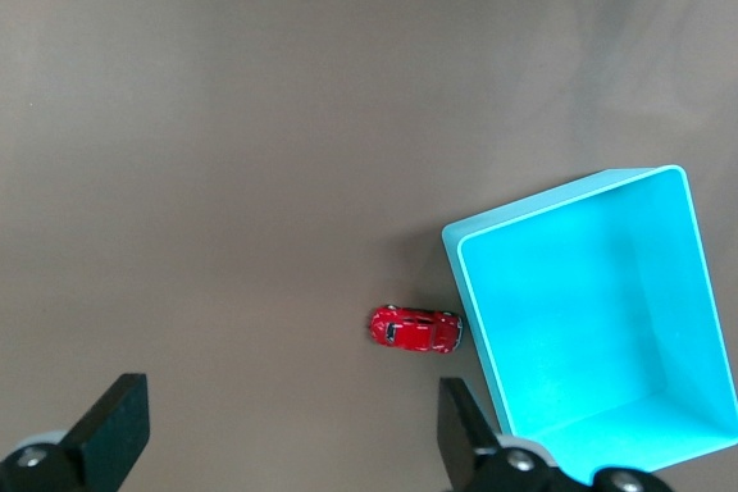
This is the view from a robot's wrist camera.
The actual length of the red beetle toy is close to 0.108 meters.
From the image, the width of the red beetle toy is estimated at 0.047 meters.
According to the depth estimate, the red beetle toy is 0.571 meters from the camera.
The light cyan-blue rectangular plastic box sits 0.603 meters from the camera.
